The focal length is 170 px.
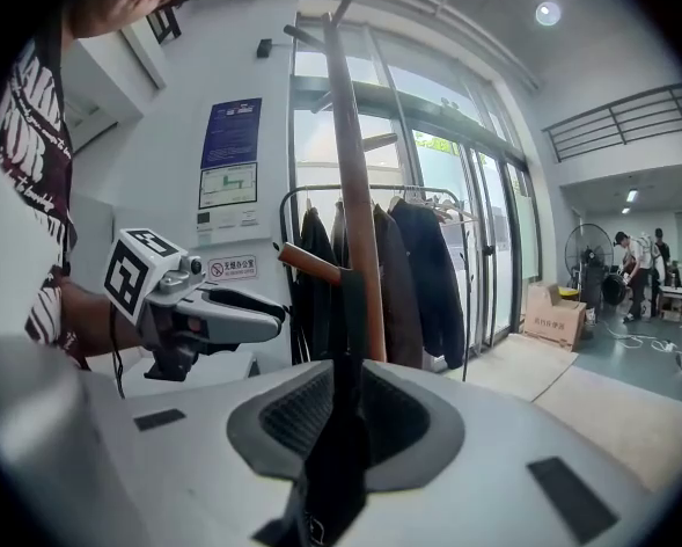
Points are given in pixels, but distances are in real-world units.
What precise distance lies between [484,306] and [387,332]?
165.3 centimetres

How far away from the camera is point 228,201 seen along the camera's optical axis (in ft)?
2.342

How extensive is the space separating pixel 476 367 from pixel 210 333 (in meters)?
2.099

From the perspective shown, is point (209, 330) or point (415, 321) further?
point (415, 321)

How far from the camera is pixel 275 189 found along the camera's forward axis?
76.4 cm

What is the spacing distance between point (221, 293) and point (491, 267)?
2205 mm

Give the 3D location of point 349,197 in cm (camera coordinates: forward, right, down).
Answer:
(18.9, 0.9, -8.6)

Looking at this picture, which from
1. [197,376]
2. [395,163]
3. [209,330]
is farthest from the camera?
[395,163]

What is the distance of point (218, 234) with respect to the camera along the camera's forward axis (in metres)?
0.714

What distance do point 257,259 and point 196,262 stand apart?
2.118ft

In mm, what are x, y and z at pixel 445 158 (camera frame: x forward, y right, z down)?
(1399, 1025, -1159)

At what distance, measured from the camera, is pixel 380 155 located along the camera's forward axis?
126.6cm

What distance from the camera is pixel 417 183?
1237 millimetres

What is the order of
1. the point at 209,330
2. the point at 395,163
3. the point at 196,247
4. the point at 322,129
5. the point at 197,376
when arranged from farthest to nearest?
the point at 395,163, the point at 322,129, the point at 196,247, the point at 197,376, the point at 209,330

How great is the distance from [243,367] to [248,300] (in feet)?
2.157

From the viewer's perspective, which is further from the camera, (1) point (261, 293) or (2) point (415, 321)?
(1) point (261, 293)

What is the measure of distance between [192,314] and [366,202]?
0.209 metres

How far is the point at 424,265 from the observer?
0.648m

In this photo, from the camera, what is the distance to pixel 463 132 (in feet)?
4.506

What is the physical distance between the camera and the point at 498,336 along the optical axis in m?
1.639

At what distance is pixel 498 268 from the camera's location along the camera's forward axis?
1592mm

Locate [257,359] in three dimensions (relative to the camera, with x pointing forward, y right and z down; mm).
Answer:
(780, -422, 430)

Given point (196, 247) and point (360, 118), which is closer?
point (196, 247)
